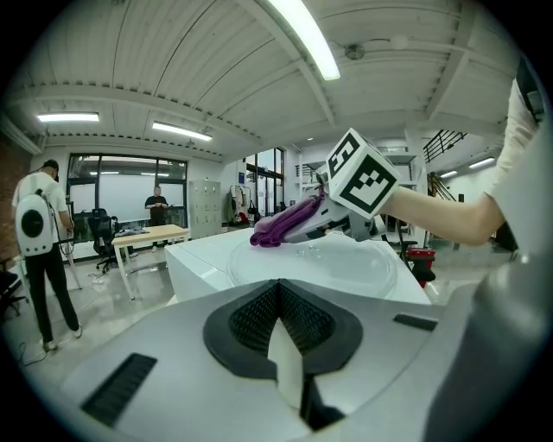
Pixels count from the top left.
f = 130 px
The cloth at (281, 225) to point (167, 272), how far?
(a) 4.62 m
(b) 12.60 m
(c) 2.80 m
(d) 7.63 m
c
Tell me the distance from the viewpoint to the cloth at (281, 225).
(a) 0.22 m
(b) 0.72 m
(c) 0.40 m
a
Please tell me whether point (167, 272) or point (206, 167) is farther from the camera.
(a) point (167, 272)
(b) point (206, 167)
b
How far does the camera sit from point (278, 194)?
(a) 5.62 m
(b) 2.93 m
a
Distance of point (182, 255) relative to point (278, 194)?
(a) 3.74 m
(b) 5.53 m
b
